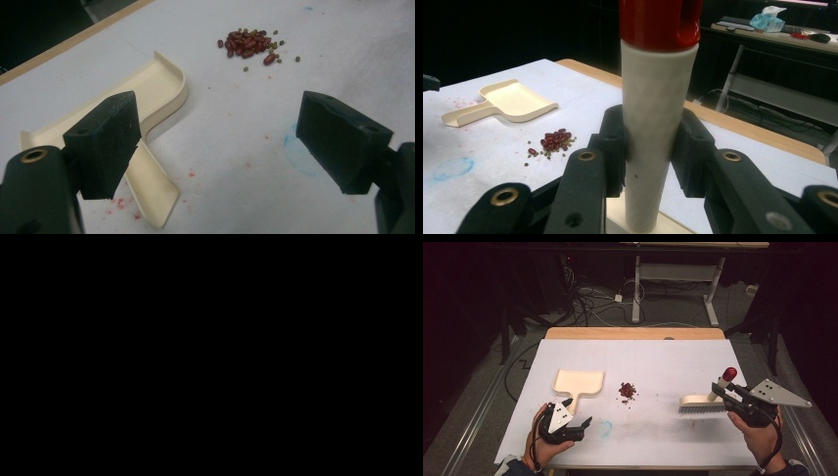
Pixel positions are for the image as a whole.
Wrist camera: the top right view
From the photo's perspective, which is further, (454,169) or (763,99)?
(763,99)

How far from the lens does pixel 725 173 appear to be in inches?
2.44

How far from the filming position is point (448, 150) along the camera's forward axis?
0.345m

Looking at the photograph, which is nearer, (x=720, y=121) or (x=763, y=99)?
(x=720, y=121)

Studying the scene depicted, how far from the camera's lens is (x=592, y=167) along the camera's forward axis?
2.56 inches

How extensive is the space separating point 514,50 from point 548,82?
0.816 m

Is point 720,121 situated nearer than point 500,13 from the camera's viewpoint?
Yes

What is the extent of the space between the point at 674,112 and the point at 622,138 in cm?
2.1

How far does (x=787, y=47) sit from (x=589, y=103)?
3.088 feet

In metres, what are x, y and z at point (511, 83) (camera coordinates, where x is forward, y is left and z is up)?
(0.544, 0.305, 0.086)

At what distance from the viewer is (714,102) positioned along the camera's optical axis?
5.784 ft

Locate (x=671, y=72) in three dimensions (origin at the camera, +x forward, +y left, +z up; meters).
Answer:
(0.065, -0.013, 0.013)

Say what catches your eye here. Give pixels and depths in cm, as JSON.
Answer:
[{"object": "cream handle", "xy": [653, 128], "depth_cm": 7.8}]

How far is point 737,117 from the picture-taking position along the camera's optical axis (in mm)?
1784

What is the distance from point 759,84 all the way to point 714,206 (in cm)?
171.4

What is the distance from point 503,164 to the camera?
331mm

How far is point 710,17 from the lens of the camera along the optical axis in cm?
163.7

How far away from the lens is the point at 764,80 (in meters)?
1.526
